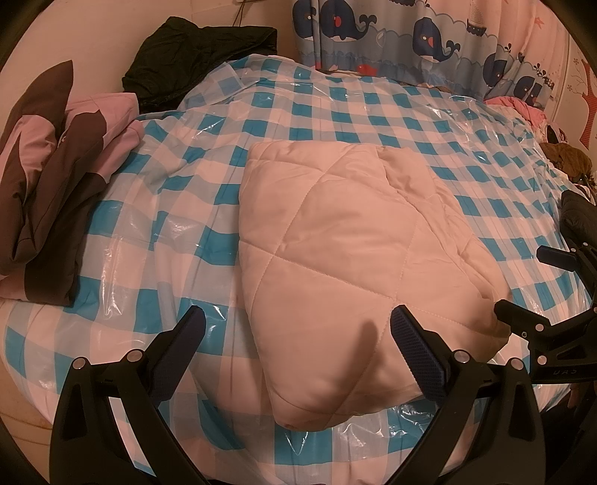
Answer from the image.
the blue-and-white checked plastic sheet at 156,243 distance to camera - 249 millimeters
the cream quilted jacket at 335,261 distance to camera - 160 millimeters
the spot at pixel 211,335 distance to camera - 213 millimeters
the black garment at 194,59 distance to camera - 477 millimeters
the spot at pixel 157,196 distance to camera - 312 millimeters
